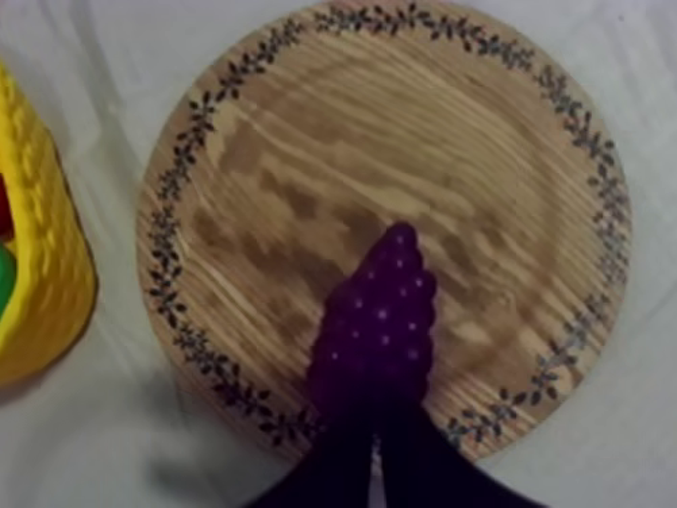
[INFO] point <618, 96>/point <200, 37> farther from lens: point <200, 37>
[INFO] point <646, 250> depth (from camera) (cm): 30
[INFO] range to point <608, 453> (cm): 29
